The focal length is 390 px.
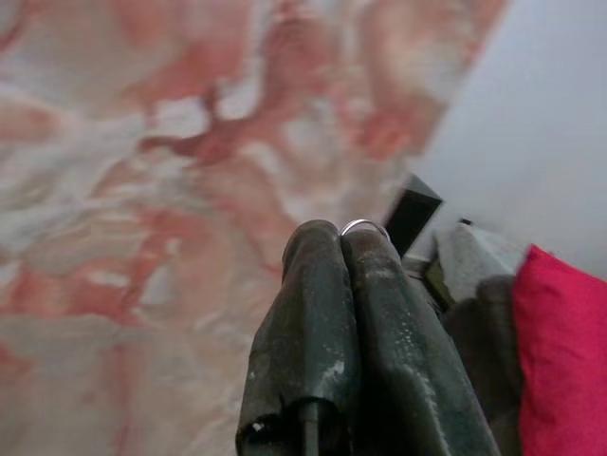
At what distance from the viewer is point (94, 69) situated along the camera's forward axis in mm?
176

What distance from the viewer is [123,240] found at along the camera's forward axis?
229 mm

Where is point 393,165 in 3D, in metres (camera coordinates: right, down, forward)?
(0.064, -0.039, 0.270)

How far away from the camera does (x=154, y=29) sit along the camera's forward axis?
0.175 meters

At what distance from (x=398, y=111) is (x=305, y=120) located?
65mm

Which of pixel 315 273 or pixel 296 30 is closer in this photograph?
pixel 315 273

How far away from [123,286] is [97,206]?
61 mm

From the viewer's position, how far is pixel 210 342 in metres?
0.305

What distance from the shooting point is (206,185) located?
228mm

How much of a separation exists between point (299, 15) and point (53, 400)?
31.5 centimetres

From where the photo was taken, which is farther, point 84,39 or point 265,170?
point 265,170

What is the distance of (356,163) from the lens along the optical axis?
25.7 cm

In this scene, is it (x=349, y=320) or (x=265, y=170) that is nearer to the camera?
(x=349, y=320)

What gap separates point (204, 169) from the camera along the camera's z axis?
222mm

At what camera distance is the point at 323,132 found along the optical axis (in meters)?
0.235

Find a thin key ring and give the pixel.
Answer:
[363,226]

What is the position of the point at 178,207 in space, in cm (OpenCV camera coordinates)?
(-7.5, -0.8, 23.0)

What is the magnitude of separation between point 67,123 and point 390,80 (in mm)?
179
